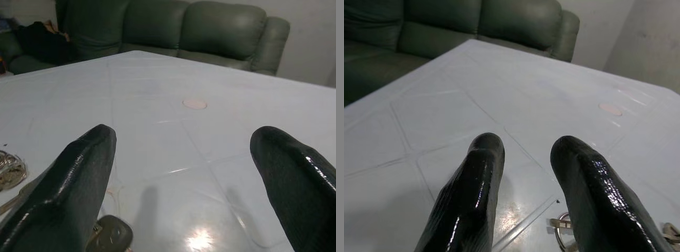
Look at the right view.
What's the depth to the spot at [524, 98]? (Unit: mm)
It's roughly 392 mm from the lens.
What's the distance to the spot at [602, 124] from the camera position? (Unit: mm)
That's 375 mm.
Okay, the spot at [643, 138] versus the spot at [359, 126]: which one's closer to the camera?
The spot at [359, 126] sits closer.
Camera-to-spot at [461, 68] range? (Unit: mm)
Roughly 460 mm from the viewpoint.
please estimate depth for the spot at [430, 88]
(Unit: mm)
Its depth is about 338 mm.
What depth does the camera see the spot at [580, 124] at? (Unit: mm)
Close to 353 mm.
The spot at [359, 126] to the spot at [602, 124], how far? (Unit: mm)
approx 349 mm
